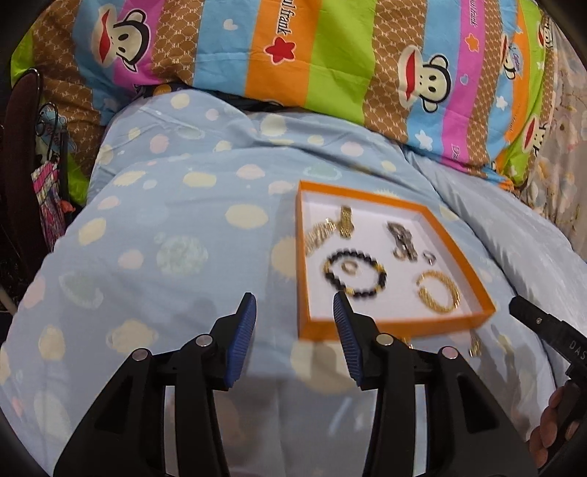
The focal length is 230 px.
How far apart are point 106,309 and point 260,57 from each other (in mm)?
501

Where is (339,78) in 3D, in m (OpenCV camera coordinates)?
(0.107, -0.367, 0.418)

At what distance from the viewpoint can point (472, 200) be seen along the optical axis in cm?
38.5

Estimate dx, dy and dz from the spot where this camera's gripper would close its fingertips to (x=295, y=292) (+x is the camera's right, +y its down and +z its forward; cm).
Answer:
(0.2, 1.1, 5.6)

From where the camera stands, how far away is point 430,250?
0.268m

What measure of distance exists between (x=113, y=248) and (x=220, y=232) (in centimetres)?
12.3

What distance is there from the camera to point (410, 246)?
25.6 cm

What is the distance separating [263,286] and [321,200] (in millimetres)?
163

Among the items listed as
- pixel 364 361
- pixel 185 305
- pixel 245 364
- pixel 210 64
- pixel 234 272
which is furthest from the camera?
pixel 210 64

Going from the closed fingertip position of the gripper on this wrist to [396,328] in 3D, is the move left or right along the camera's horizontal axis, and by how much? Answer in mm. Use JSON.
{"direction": "right", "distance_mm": 76}

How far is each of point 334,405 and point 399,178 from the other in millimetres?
404

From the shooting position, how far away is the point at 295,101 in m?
0.429

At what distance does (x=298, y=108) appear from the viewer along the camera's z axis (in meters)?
0.465

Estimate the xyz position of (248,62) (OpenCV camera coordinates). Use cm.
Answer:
(-9.5, -37.2, 36.4)

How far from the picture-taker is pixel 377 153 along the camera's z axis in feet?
1.424

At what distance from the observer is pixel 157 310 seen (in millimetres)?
148

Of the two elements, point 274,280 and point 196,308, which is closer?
point 196,308

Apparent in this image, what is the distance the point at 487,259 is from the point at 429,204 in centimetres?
15.3

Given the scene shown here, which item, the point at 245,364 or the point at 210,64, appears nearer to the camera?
the point at 245,364

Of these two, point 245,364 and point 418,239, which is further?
point 418,239

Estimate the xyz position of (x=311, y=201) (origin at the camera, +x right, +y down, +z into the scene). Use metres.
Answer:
(0.025, -0.050, 0.305)

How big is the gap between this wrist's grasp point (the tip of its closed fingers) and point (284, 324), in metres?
0.044

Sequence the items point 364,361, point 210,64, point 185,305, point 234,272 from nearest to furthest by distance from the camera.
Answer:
point 364,361, point 185,305, point 234,272, point 210,64

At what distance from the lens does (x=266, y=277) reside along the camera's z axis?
19.5 cm

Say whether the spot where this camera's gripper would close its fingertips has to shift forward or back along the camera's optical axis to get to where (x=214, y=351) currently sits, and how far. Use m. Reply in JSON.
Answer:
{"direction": "back", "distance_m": 0.060}

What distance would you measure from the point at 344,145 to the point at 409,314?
14.58 inches

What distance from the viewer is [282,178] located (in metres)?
0.348
